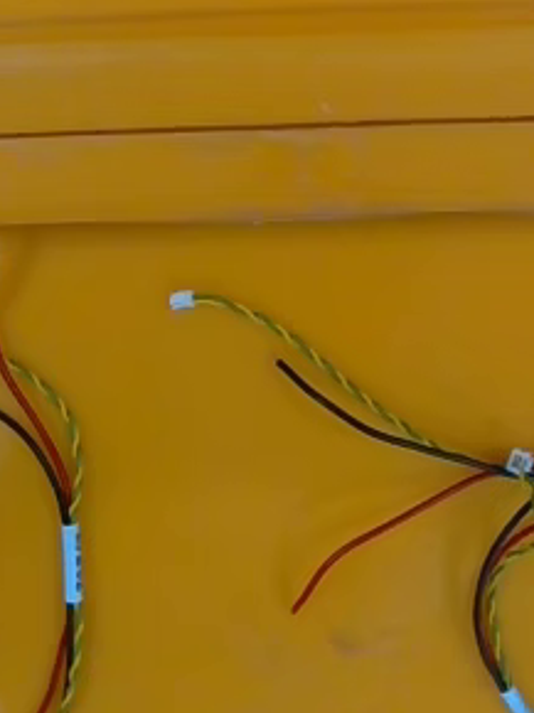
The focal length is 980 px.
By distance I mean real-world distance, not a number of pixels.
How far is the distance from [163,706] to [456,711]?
0.271 ft

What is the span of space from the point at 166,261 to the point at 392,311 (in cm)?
5.7

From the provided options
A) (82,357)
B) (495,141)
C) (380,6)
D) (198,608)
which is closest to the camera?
(495,141)

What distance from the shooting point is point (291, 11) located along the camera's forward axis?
0.711 ft

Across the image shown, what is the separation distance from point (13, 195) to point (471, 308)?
11.8cm

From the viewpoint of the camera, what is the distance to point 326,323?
0.787 feet

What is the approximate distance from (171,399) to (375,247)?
6.4 cm

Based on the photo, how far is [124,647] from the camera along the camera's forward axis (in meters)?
0.271

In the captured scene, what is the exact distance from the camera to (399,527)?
25.7 centimetres

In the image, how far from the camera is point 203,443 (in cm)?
25.1

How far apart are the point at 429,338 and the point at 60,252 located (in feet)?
0.304

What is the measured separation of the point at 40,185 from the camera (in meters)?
0.168

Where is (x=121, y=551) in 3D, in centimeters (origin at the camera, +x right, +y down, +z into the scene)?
(-3.9, 5.2, 26.2)

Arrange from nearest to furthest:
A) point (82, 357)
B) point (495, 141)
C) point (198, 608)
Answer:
point (495, 141) → point (82, 357) → point (198, 608)

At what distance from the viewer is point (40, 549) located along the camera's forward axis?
26.2 centimetres

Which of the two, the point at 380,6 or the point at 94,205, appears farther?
the point at 380,6

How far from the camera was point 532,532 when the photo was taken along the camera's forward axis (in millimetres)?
254

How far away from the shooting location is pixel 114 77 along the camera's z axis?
162 mm

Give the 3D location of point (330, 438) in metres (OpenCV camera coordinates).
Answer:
(0.016, 0.021, 0.250)

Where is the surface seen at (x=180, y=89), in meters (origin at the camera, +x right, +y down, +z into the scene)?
(-0.014, -0.045, 0.162)

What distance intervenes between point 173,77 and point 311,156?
0.027 m

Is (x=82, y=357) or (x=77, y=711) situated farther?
(x=77, y=711)

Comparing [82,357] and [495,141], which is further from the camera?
[82,357]
